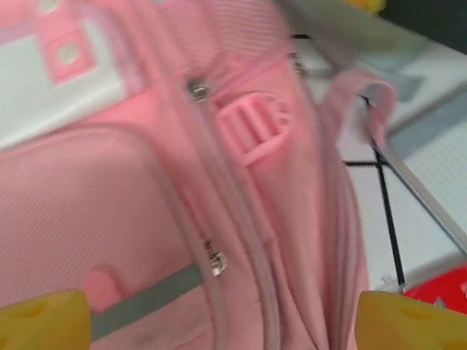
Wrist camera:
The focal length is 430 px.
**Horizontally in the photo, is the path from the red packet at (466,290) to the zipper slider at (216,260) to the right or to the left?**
left

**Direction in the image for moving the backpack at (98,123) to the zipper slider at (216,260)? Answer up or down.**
down

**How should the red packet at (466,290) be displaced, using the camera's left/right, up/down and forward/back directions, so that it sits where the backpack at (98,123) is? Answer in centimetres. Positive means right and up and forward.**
-19.4, 8.9, -1.3

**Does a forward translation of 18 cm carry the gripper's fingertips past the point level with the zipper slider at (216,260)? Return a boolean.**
true

